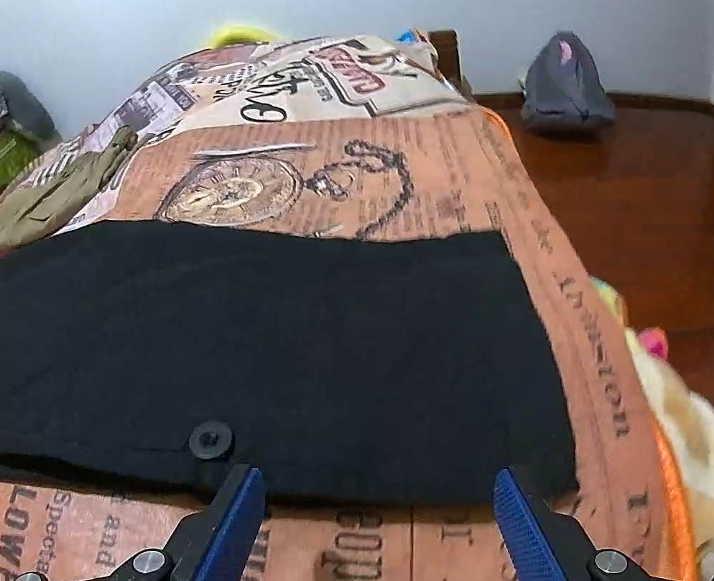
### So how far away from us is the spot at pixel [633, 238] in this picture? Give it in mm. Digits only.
1016

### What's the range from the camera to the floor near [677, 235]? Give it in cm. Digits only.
99.6

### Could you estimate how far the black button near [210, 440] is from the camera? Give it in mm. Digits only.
151

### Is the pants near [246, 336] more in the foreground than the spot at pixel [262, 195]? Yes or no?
yes

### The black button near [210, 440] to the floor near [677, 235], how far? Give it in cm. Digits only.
128.8

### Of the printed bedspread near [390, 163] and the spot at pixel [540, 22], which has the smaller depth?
printed bedspread near [390, 163]

